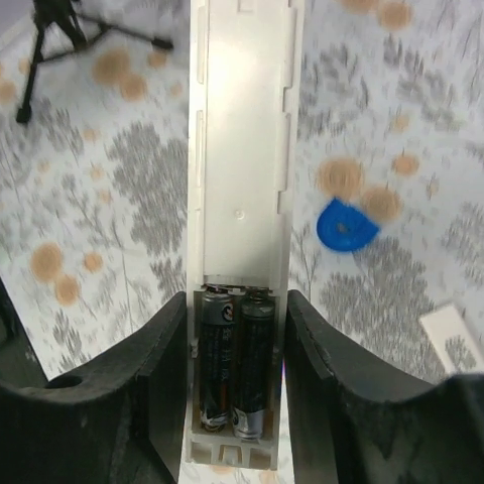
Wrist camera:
Q1. From the camera's angle, does the battery near (218, 303) head right if it's pushed away from the blue blob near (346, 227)?
1: no
2: yes
A1. 1

Q2. If you spun the picture half a turn, which of the battery near (218, 303) or the blue blob would sit higher in the frame?
1: the battery
2: the blue blob
A2. 1

Q3. If the battery near (218, 303) is dragged toward the blue blob, which side of the battery near (218, 303) leads, left or right?
1: right
2: left
A3. 1

Q4. Picture a shutter sliding down over the image from the top. Which gets covered first: the battery near (218, 303) or the blue blob?
1: the battery
2: the blue blob
A4. 2

